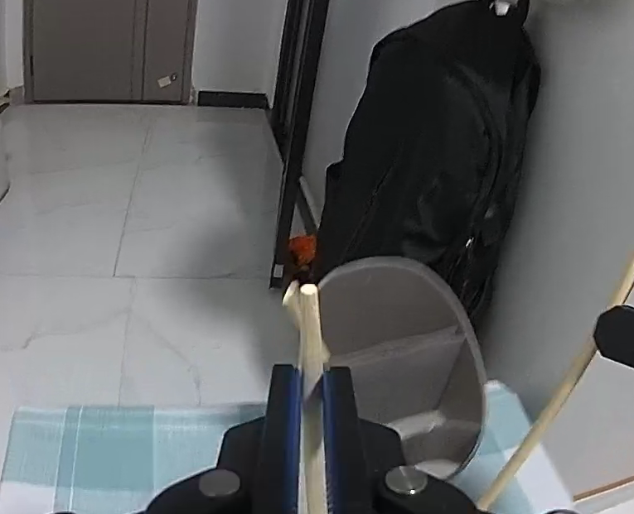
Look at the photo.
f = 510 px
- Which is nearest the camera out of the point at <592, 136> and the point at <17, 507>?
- the point at <17, 507>
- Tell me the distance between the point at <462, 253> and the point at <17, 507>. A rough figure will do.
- about 45 centimetres
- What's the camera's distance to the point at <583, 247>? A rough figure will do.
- about 44 centimetres
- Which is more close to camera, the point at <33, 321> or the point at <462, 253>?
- the point at <462, 253>
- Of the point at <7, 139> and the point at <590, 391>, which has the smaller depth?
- the point at <590, 391>
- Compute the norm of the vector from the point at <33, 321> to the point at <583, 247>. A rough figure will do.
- about 105 centimetres
